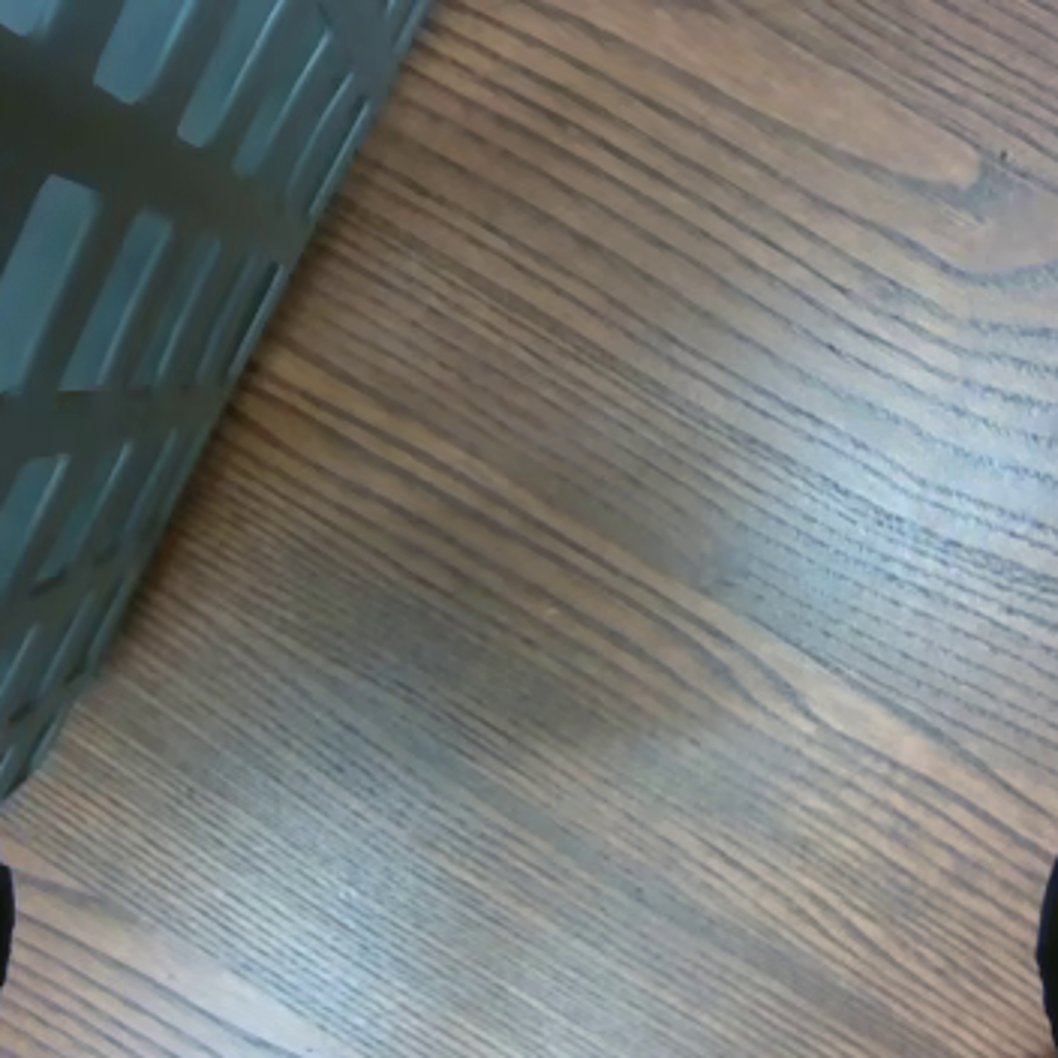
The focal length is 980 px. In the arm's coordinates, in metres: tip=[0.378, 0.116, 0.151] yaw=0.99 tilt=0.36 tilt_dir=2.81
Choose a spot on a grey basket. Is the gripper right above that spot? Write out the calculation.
Grey basket: at (109, 163)
Where the gripper would land: (567, 609)
Gap right in the picture ≈ -0.050 m
Gap up in the picture ≈ 0.076 m
Picture right, in the arm's axes = (cos(yaw), sin(yaw)) = (cos(0.99), sin(0.99)) = (0.549, 0.836)
Picture up, in the arm's axes = (-sin(yaw), cos(yaw)) = (-0.836, 0.549)
Move = gap right × picture right + gap up × picture up = -0.050 × (0.549, 0.836) + 0.076 × (-0.836, 0.549) = (-0.091, 0.000) m
New position = tip + move = (0.378, 0.116) + (-0.091, 0.000) = (0.287, 0.116) m
Distance to move = √((-0.091)² + 0.000²) = 0.091 m
Lined up (within 0.02 m)? 0.091 ≥ 0.02, so no
